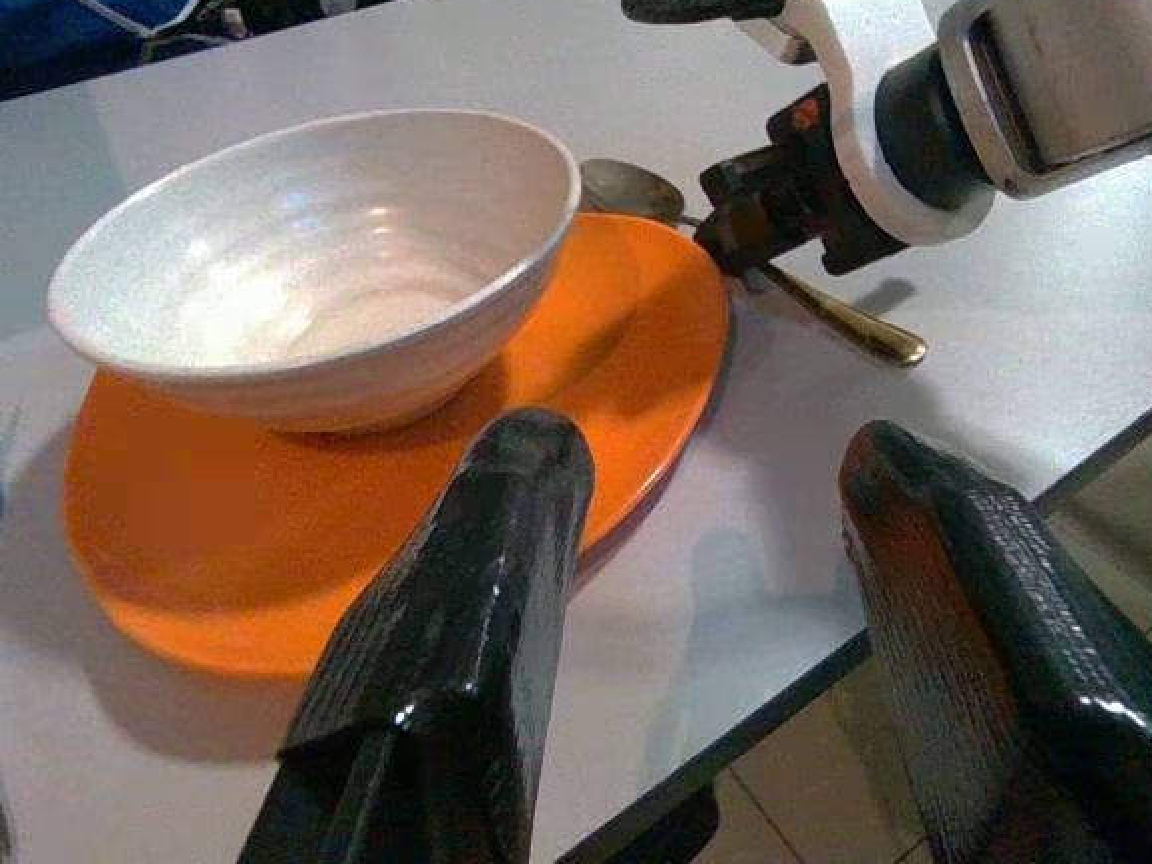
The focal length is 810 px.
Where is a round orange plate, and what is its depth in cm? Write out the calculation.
Position in the image: (239, 526)
Endpoints: (77, 568), (726, 354)
Span in pixels = √((726 - 77)² + (568 - 354)²) = 683 px
Actual span ≈ 18.7 cm
Distance = focal length × actual span / span in pixels = 810 × 18.7 / 683 = 22.2 cm
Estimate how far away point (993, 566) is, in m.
0.066
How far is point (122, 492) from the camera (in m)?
0.227
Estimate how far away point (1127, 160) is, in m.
0.189
